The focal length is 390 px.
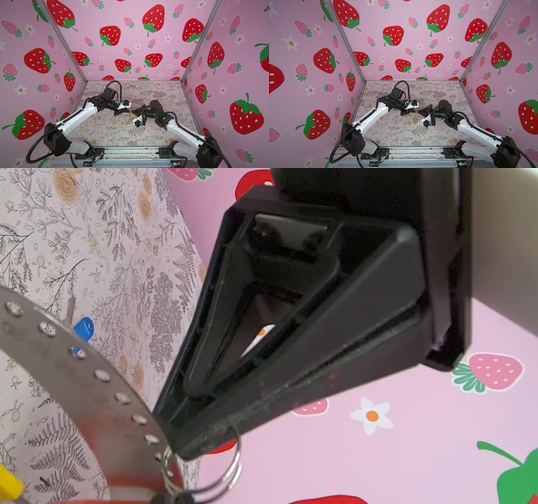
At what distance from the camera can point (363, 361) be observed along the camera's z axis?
120 millimetres

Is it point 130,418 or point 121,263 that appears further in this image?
point 121,263

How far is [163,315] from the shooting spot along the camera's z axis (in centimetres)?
58.5

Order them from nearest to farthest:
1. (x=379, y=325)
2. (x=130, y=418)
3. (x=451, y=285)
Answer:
1. (x=130, y=418)
2. (x=379, y=325)
3. (x=451, y=285)

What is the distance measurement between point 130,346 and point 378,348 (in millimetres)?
413

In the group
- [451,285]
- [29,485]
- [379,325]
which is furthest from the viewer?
[29,485]

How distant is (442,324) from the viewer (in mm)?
136

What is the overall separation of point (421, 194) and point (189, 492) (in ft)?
0.285

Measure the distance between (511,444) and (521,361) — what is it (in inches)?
5.47

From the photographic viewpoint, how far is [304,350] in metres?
0.108

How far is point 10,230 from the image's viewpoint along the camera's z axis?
292 millimetres

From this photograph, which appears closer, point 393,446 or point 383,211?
point 383,211

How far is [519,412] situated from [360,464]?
24.0cm

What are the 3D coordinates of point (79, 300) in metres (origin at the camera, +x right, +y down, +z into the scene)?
(-0.203, -0.034, 0.381)

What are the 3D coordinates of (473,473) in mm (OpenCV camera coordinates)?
(274, 177, 657)

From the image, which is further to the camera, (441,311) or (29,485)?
(29,485)

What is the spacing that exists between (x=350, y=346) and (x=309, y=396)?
0.057 ft

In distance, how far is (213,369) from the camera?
0.123 m

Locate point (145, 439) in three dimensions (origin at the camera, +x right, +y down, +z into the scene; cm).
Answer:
(-3.2, 2.5, 9.7)

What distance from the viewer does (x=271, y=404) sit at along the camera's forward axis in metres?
0.112

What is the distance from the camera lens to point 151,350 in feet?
1.751

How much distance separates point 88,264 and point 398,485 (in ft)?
1.768

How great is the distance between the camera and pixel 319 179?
121 millimetres
